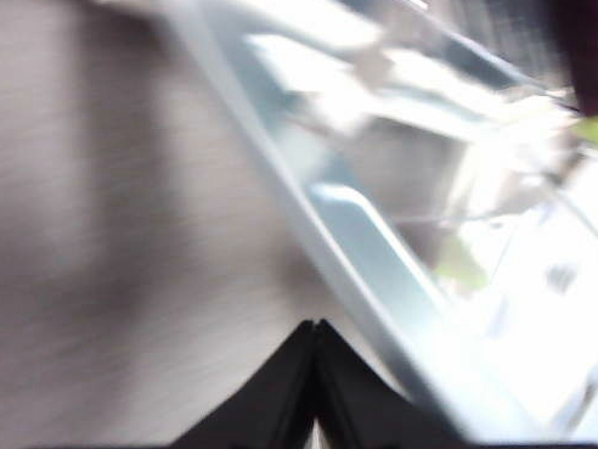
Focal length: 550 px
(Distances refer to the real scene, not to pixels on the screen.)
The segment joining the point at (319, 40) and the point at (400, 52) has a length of 5.8 centimetres.
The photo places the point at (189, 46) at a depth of 16.7 centimetres.
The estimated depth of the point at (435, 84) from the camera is 27.6 centimetres.
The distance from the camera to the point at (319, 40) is 21.4 centimetres.
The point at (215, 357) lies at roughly 19.5 centimetres from the camera.
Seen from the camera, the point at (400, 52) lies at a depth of 25.5 centimetres.
